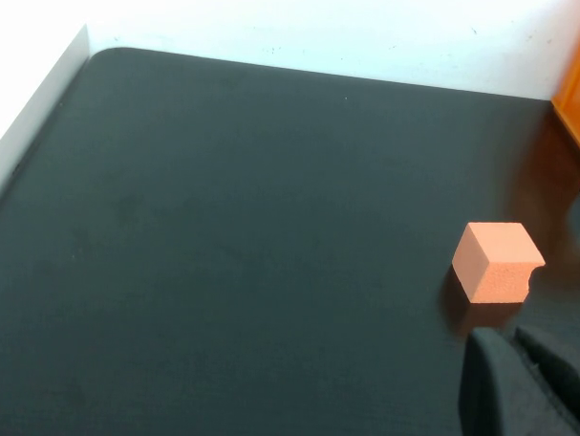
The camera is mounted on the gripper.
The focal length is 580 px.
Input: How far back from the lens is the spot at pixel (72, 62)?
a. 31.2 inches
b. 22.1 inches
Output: b
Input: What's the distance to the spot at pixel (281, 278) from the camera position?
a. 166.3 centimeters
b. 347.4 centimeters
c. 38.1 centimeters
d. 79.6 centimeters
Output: c
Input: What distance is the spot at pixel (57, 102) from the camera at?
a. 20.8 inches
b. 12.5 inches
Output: a
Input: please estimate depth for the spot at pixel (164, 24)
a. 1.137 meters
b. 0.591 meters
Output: b
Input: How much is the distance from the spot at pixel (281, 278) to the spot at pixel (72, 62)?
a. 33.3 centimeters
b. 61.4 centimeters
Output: a
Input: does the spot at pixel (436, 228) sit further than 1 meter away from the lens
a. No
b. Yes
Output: a
